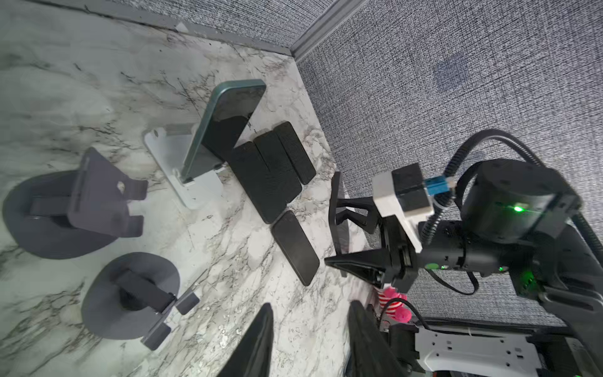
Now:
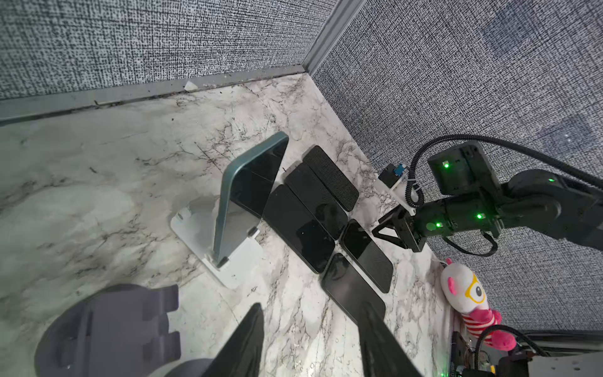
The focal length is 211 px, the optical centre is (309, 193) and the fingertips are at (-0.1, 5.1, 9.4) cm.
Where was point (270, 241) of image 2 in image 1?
[231, 184]
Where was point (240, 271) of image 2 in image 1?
[200, 197]
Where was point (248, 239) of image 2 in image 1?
[213, 171]
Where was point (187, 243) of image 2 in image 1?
[157, 159]
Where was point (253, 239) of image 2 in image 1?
[217, 175]
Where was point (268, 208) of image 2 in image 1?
[233, 156]
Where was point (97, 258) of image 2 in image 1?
[71, 143]
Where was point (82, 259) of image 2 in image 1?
[57, 139]
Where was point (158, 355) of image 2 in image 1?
[123, 227]
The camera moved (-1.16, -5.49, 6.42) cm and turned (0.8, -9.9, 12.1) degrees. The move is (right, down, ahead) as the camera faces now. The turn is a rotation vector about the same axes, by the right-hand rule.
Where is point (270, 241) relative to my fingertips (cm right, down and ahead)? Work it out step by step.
In image 1: (231, 184)
Lens distortion: small, but non-square pixels can throw off triangulation
Depth ≈ 32.1 cm
Right of the camera ≈ -6.0 cm
Down from the camera ≈ 6.8 cm
Offset = (right, down, depth) − fingertips = (-6.0, 6.8, 32.1) − (-0.1, 5.1, 9.4) = (-5.9, 1.7, 22.7) cm
If I closed now, would that point be between the fingertips? no
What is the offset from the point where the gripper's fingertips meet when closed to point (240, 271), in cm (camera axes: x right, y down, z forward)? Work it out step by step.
In image 1: (200, 197)
Lens distortion: small, but non-square pixels can throw off triangulation
Depth ≈ 27.0 cm
Right of the camera ≈ -9.0 cm
Down from the camera ≈ 9.4 cm
Offset = (right, down, depth) − fingertips = (-9.0, 9.4, 27.0) − (-0.1, 5.1, 9.4) = (-8.9, 4.3, 17.6) cm
If I closed now, would that point be between the fingertips? no
